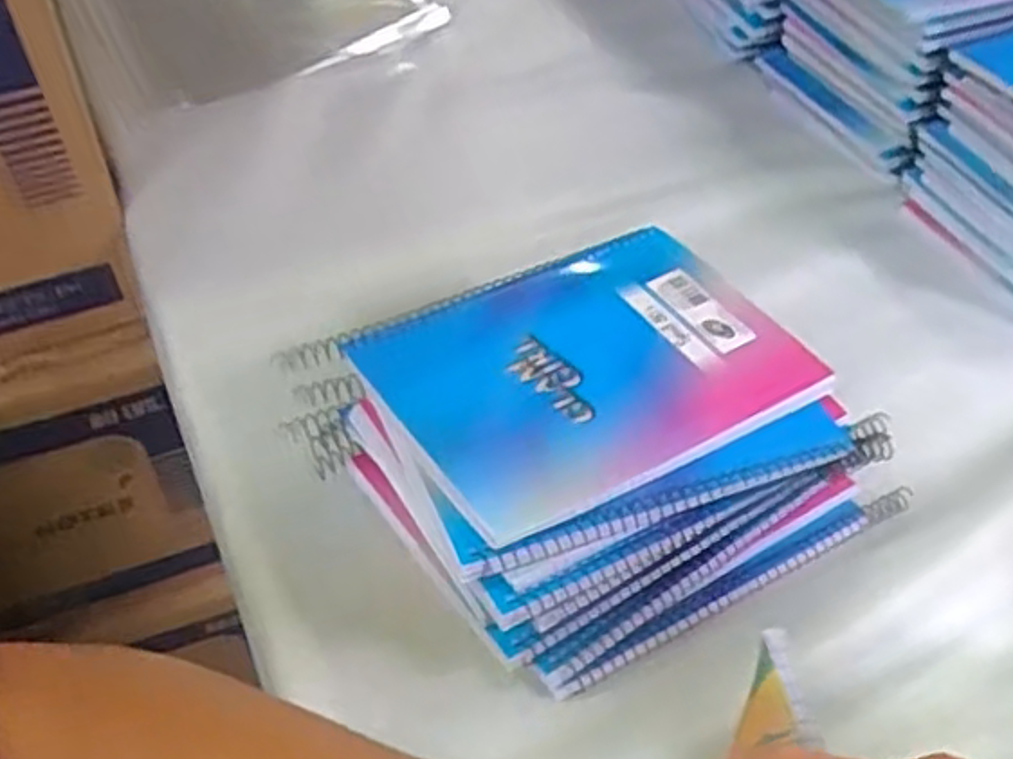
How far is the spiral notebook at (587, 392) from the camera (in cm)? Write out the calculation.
Endpoints: (423, 470), (758, 306)
Physical size ≈ 18.3 cm
Size in pixels = sqrt((758 - 423)^2 + (470 - 306)^2) = 373 px
Focal length ≈ 1040 px
Distance from the camera = focal length * physical size / size in pixels = 1040 * 18.3 / 373 = 51.0 cm
